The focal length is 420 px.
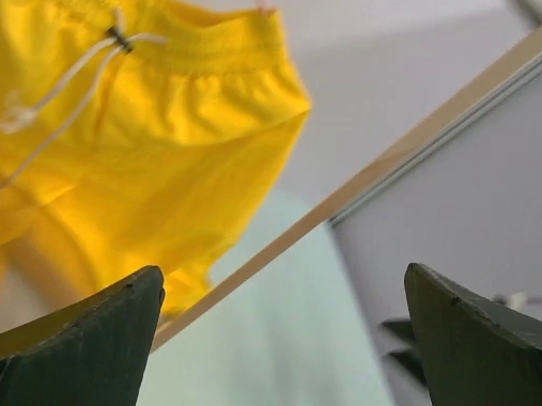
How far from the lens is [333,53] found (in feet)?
2.785

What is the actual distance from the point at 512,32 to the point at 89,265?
954mm

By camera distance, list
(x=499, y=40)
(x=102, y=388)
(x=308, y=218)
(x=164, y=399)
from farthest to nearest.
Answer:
(x=499, y=40)
(x=164, y=399)
(x=308, y=218)
(x=102, y=388)

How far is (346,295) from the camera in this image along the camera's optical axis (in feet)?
3.514

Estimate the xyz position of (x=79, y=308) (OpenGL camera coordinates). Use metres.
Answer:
(-0.048, -0.026, -0.104)

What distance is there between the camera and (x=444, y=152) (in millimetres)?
1102

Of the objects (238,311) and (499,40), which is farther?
(499,40)

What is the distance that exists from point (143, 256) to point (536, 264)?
78.2cm

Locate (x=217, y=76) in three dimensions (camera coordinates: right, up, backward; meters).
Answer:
(-0.050, 0.120, -0.404)

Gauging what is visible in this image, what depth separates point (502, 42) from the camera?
911 millimetres

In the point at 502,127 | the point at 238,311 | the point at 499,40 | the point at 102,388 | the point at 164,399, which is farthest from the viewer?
the point at 502,127

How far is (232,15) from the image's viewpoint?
383 mm

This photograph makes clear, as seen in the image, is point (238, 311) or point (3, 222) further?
point (238, 311)

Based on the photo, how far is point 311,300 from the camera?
3.067 ft

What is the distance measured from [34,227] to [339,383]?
0.626m

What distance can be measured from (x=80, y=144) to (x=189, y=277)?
0.285 meters

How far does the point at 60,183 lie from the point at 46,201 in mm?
28

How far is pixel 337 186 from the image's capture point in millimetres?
1193

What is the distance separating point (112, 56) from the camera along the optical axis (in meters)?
0.379

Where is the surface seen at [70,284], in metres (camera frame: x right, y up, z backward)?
(-0.254, -0.104, -0.531)

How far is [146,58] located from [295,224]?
20.2cm

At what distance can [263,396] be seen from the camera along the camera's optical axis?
665mm

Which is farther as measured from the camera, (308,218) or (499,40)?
(499,40)
